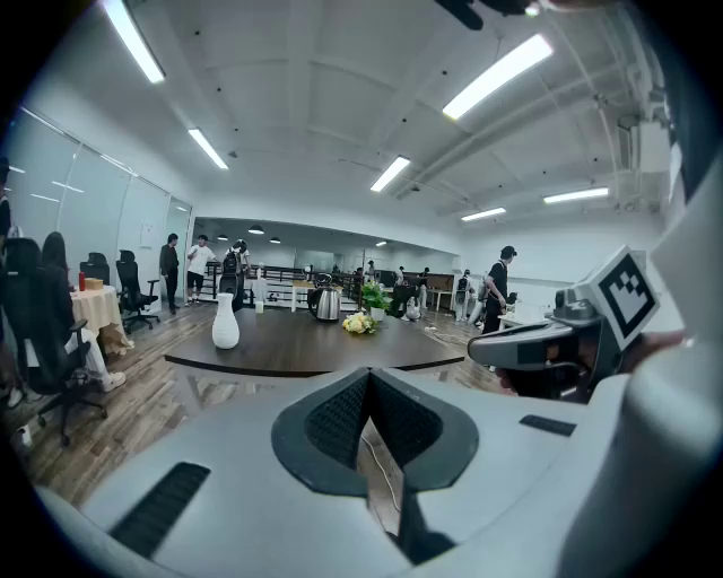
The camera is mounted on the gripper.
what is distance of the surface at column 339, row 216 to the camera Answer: The depth is 393.0 centimeters.
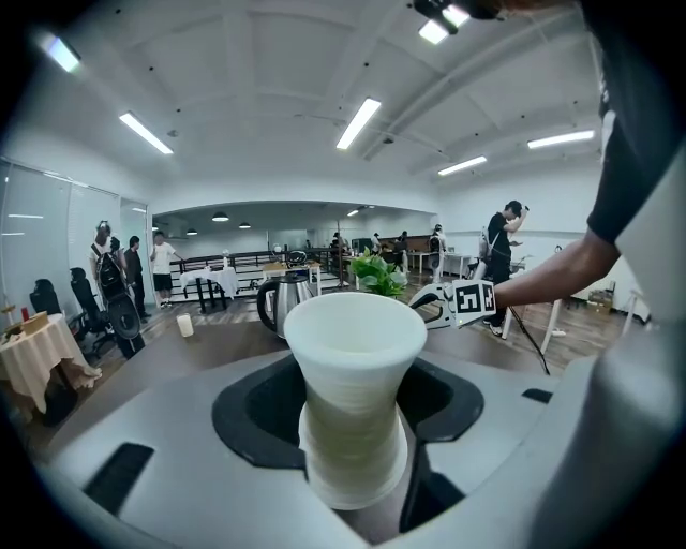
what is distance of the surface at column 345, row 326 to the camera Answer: The depth is 8.6 centimeters.
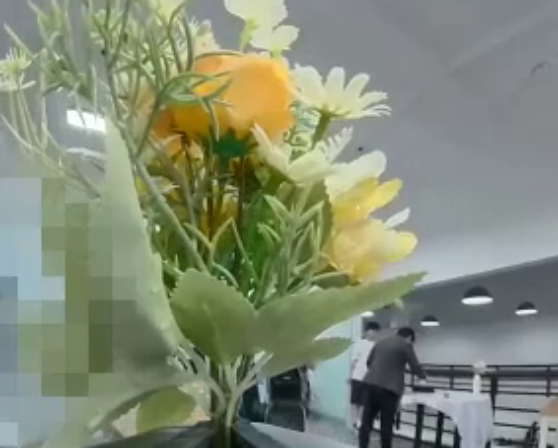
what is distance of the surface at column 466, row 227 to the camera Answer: The depth is 342.4 centimeters.
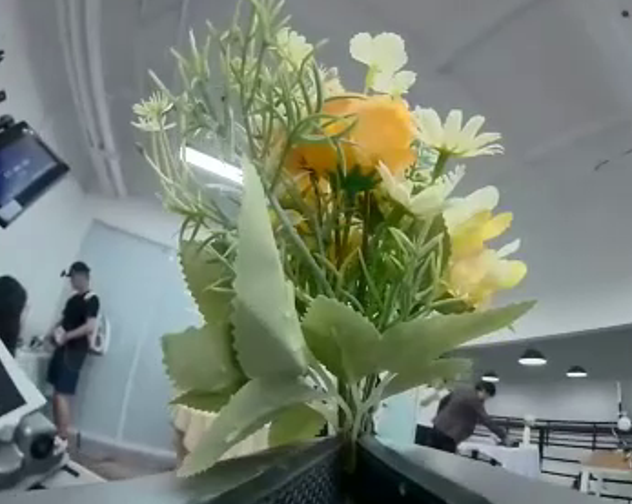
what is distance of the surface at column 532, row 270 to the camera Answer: The depth is 306.9 centimeters.
